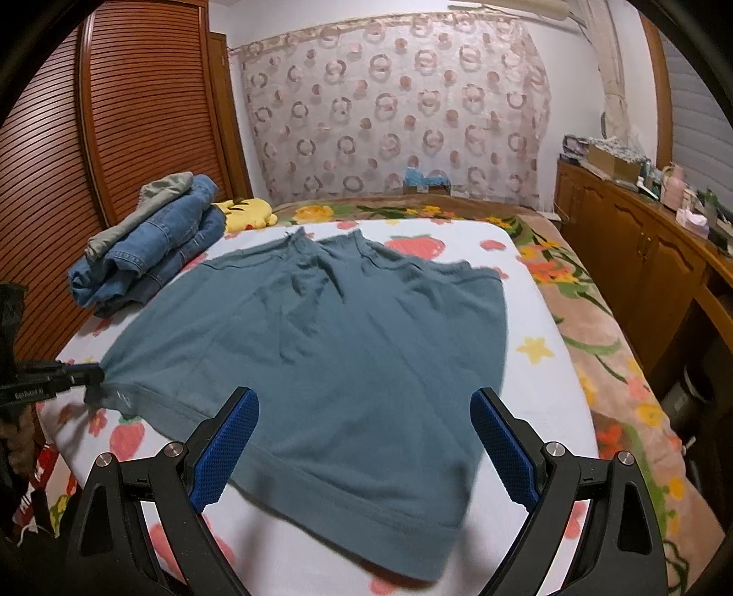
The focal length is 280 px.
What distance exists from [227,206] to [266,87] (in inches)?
53.42

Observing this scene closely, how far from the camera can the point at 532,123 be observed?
4.602ft

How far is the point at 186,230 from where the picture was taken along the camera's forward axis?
39.5 centimetres

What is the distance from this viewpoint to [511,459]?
0.08m

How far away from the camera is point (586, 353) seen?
1.605ft

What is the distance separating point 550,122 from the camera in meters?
1.37

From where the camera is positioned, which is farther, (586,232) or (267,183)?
(267,183)

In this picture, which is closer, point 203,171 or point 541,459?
point 541,459

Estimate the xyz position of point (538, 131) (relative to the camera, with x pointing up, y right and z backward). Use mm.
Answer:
(1292, 1246, -1426)

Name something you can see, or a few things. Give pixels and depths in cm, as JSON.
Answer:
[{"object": "yellow plush", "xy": [245, 212], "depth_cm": 116.2}]

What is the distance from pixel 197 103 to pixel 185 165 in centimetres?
33.4

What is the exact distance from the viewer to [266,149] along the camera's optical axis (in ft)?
6.43

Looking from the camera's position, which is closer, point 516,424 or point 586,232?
point 516,424

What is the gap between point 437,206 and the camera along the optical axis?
4.383ft

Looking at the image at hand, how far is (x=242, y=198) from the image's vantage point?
1302mm

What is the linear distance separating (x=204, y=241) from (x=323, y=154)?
1.84 meters

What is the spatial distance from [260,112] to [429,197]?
1557 mm

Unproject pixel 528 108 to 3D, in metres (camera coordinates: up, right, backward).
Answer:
(1.423, 1.147, -1.342)
